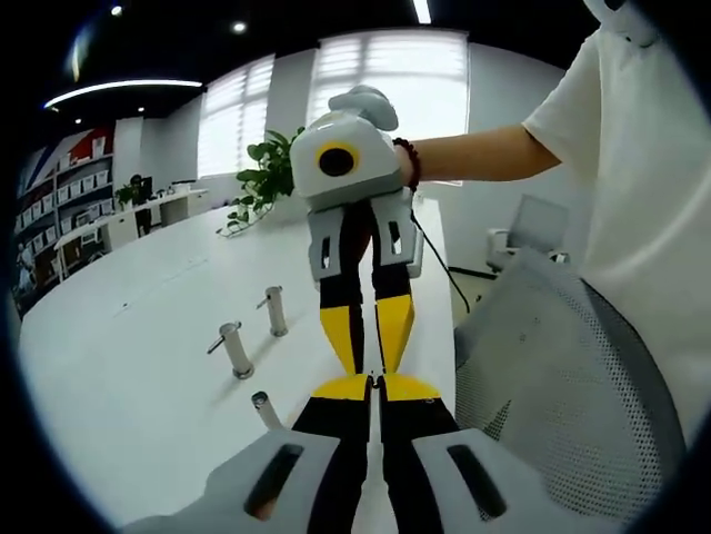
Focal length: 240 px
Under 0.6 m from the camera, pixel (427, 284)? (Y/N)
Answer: Y.
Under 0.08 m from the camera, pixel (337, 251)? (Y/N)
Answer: N.
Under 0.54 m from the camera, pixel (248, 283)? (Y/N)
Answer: Y.
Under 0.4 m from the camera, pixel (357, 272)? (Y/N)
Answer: Y.
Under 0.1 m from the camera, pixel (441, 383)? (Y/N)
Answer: N.
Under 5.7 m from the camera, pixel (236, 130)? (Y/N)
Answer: Y.
